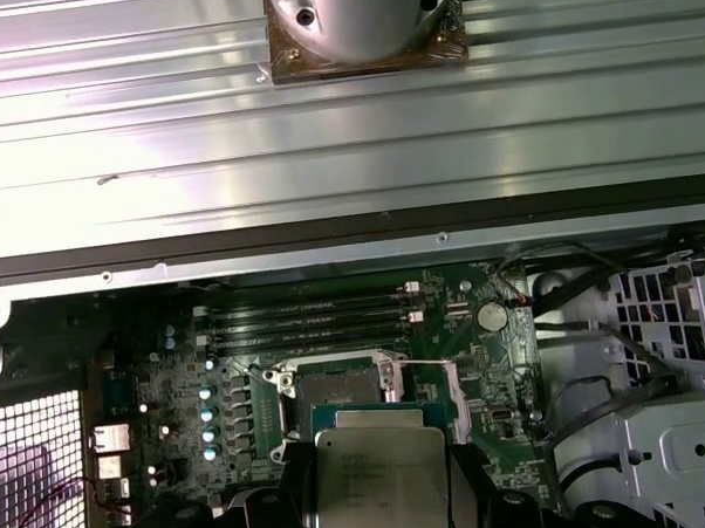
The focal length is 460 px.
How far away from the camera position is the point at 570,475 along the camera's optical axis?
320mm

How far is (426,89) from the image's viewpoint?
377 millimetres

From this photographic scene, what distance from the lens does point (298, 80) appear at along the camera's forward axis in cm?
37.7

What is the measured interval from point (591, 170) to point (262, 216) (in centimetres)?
26.1

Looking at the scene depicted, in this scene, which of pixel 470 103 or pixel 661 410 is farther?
pixel 470 103

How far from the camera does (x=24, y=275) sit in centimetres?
18.7

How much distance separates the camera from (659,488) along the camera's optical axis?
23.7 cm

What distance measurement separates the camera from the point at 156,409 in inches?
12.82

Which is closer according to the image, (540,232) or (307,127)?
(540,232)

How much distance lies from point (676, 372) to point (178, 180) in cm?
37.0

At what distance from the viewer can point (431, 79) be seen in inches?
14.86

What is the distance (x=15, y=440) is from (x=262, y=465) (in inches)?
5.85

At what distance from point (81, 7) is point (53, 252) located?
31.6 cm

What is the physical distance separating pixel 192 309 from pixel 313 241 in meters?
0.166

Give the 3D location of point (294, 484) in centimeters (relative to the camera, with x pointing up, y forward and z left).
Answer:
(-5.8, 12.2, 1.5)

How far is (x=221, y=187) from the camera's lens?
1.220ft

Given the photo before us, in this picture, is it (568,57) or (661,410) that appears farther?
(568,57)

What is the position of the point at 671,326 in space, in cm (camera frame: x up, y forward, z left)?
(-3.7, 27.7, -19.1)

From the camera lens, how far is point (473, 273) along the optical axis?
334 mm

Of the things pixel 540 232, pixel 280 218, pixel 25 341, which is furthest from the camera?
pixel 280 218

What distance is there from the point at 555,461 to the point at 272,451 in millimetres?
193

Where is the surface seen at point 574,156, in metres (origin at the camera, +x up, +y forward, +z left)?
(0.085, 0.365, -0.175)

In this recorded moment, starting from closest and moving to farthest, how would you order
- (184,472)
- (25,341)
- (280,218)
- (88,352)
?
(25,341) < (88,352) < (184,472) < (280,218)
